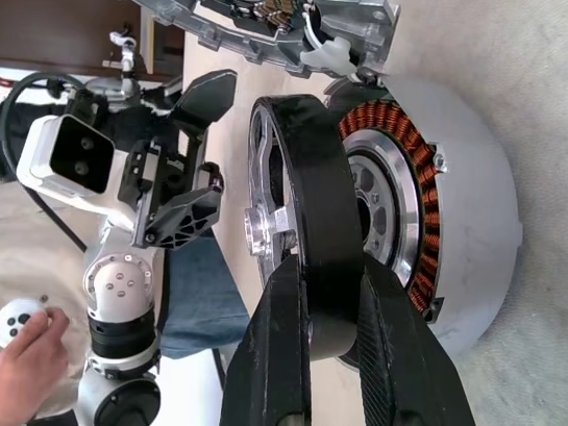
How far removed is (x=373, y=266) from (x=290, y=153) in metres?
0.029

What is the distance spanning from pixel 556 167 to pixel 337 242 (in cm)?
6.5

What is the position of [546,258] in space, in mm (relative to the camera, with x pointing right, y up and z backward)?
(68, -12, -107)

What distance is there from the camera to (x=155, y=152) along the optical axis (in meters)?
0.252

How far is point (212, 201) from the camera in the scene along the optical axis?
20.3 cm

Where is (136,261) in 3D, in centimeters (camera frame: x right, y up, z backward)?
(-11.8, -3.9, -32.8)

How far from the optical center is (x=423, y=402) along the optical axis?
0.199 feet

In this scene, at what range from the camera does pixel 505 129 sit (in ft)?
0.385

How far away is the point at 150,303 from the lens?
1.159 ft

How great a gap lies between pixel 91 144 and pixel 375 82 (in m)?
0.183

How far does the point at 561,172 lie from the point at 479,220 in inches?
0.92

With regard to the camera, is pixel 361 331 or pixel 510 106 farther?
pixel 510 106

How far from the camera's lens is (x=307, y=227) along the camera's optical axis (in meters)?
0.081

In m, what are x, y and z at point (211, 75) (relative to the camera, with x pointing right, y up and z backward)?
(-0.043, 0.081, -0.240)

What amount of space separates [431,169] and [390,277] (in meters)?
0.036

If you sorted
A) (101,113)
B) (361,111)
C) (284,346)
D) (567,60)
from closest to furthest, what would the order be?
1. (284,346)
2. (567,60)
3. (361,111)
4. (101,113)

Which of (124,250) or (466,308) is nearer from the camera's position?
(466,308)

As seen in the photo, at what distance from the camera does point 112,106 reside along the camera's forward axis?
289 millimetres

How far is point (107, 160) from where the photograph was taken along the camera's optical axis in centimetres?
24.7

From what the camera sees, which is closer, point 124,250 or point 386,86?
point 386,86

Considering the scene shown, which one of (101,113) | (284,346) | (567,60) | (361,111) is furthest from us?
(101,113)

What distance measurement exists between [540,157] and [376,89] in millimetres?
49

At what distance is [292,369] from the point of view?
6.3 centimetres
